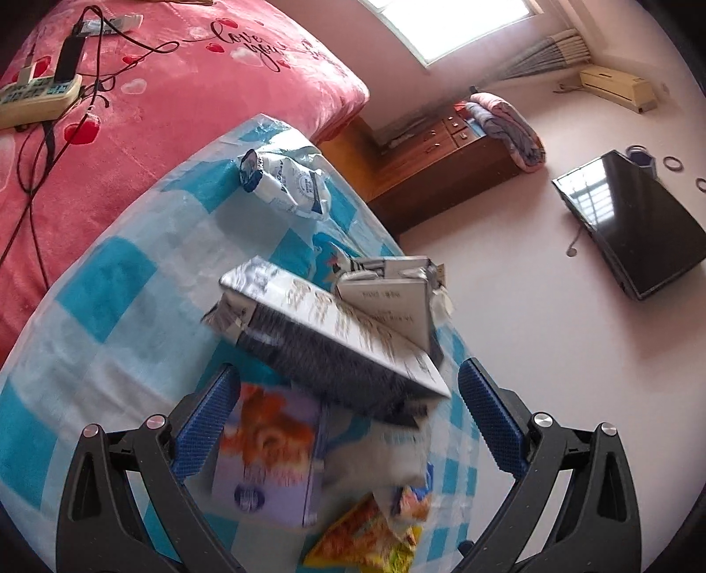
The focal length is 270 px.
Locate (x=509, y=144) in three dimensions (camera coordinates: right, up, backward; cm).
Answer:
(84.1, 75.4, -109.0)

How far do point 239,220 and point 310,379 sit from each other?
0.12 meters

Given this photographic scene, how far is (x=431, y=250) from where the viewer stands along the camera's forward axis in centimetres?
141.3

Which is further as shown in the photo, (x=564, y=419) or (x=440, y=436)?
(x=564, y=419)

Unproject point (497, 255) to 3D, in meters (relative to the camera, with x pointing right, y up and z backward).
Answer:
(0.648, 0.141, -1.046)

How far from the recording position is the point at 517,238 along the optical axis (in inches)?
40.11

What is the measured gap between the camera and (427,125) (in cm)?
192.8

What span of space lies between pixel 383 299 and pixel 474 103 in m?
1.85

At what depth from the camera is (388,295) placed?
15.7 cm

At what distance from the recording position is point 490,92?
5.335 feet

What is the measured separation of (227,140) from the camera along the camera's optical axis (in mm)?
217

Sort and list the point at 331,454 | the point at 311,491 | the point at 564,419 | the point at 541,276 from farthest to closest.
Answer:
the point at 541,276, the point at 564,419, the point at 331,454, the point at 311,491

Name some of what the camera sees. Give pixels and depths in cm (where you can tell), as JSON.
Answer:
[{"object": "power strip", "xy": [35, 97]}, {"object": "crumpled white bag", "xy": [287, 185], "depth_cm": 21.3}, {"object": "purple box", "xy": [269, 459], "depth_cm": 10.7}, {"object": "wall TV", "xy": [631, 225]}, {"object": "pink bed", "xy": [133, 110]}, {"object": "dark milk carton", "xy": [327, 348], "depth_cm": 11.6}]

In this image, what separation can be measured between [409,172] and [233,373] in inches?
64.67

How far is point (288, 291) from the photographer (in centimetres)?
13.2

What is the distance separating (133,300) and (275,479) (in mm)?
113

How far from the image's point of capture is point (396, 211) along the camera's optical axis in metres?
1.64

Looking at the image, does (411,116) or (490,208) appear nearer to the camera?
(490,208)
